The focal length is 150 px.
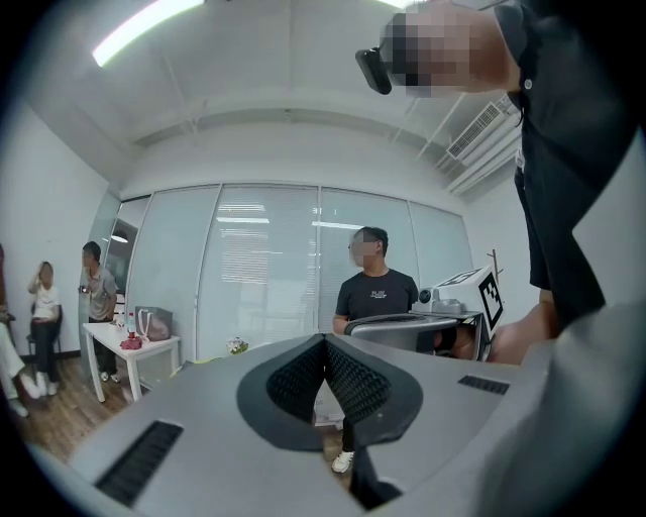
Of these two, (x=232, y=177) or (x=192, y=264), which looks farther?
(x=232, y=177)

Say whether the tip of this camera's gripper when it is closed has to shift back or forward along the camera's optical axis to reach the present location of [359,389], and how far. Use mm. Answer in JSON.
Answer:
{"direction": "back", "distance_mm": 46}

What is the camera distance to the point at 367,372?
62mm

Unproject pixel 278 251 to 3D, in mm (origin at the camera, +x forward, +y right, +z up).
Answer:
(1331, -401, 72)

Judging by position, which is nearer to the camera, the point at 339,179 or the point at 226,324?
the point at 226,324

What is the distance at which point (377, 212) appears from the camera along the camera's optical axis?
152.8cm

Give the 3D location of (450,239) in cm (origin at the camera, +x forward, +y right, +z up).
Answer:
(159.3, 162.1, 25.6)

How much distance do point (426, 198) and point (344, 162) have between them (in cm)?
113.7

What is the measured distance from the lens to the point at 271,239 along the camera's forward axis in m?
1.346

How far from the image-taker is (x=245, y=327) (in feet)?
3.821

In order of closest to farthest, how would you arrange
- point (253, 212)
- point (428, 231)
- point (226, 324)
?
point (226, 324) < point (253, 212) < point (428, 231)

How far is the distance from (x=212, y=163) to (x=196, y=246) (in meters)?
1.074

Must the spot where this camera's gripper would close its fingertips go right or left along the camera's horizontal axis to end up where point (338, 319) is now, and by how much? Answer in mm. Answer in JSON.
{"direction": "right", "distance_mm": 86}

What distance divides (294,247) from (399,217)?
3.863 feet

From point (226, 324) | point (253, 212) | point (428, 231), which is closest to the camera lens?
point (226, 324)

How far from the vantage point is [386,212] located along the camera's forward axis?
5.064 feet

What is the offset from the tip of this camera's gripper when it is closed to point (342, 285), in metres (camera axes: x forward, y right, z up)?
(0.829, 0.116, -0.106)

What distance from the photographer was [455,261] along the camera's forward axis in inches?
60.44

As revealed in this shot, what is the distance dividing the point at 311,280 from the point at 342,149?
1.640 m

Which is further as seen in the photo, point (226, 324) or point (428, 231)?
point (428, 231)

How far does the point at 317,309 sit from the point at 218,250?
1055mm

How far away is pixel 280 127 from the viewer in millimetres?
1650

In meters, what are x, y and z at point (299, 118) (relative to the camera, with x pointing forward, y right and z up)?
(1.641, -0.325, 1.952)

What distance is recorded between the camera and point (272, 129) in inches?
64.05

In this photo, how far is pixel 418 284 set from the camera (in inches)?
55.49

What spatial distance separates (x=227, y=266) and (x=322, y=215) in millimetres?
1006

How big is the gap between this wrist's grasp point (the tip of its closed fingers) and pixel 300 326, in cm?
124.5
